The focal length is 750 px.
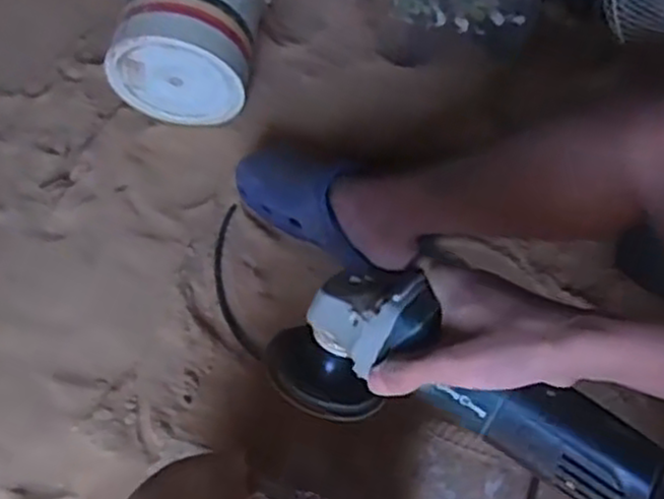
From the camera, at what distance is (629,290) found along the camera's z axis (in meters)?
0.875

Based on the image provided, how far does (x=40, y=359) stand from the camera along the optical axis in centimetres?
89.3

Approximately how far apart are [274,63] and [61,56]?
1.022 feet

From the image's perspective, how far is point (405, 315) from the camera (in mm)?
491

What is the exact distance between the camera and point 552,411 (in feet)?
1.552

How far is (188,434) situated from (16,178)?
44.7 cm

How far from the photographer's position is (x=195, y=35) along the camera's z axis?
3.078ft

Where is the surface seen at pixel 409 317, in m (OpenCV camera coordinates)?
(0.051, 0.045, 0.491)

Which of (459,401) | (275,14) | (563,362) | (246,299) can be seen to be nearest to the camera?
(563,362)

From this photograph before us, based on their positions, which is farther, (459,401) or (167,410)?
(167,410)

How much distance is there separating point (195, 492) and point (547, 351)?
274 mm

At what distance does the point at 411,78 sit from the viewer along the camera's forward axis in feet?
3.461

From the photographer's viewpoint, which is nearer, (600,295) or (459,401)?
(459,401)

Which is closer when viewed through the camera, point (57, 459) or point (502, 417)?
point (502, 417)

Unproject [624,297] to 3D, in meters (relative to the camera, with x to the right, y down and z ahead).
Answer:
(0.345, 0.057, 0.875)

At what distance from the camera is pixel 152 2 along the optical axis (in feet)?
3.088

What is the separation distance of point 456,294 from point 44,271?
0.641 m

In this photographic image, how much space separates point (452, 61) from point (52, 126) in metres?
0.560

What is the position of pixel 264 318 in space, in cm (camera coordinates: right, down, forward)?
(-7.9, 8.3, 89.5)

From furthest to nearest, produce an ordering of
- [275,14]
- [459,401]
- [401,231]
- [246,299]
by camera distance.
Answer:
[275,14]
[246,299]
[401,231]
[459,401]

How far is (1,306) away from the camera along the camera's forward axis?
3.046 ft

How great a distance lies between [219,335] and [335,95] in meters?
0.392

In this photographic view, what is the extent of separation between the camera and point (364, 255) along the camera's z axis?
2.864 feet
